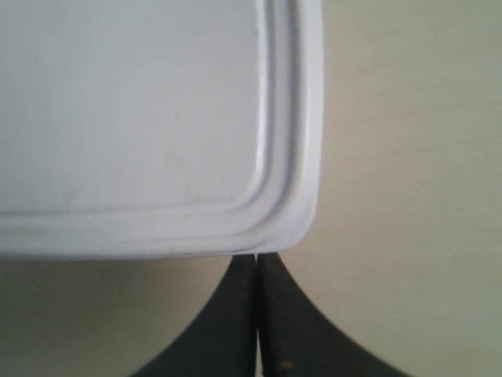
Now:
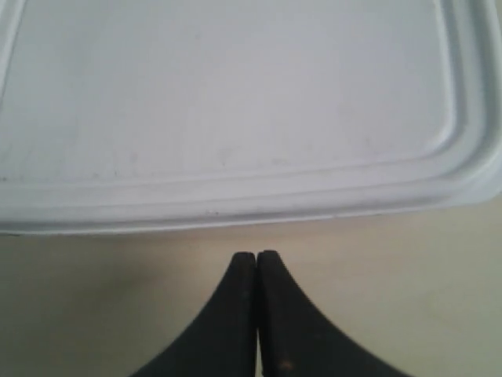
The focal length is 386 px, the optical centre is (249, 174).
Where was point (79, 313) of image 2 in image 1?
out of view
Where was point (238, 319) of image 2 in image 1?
on the gripper
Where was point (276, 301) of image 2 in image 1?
on the gripper
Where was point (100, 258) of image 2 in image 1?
out of view
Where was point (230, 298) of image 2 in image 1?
on the gripper
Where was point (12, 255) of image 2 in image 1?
out of view
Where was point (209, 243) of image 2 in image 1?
out of view
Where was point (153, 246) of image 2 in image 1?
out of view
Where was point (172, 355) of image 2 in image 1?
on the gripper
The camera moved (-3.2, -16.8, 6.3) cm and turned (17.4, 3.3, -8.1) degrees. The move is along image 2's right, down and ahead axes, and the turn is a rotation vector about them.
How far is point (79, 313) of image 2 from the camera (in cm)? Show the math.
Match in image 1: out of view, so can't triangulate
Depth ≈ 18.8 cm
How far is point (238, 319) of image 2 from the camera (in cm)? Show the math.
Match in image 1: it moves with the camera, so can't triangulate
Depth ≈ 8.0 cm
